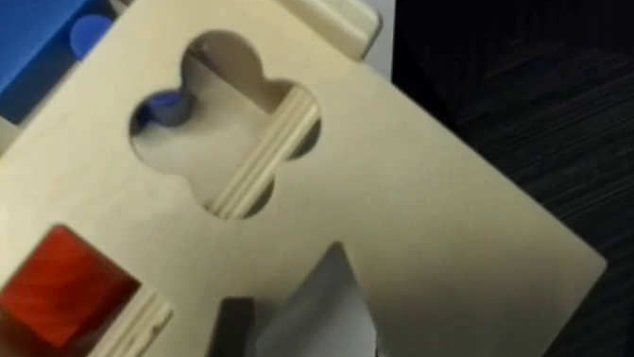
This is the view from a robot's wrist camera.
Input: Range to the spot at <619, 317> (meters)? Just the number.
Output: 1.063
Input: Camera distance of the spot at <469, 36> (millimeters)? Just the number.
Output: 1081
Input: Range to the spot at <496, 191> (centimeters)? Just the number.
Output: 17.6
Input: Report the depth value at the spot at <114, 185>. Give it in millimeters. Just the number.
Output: 163
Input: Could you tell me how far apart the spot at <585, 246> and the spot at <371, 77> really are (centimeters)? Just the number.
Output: 6.9
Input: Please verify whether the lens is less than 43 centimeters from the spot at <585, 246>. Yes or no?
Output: yes
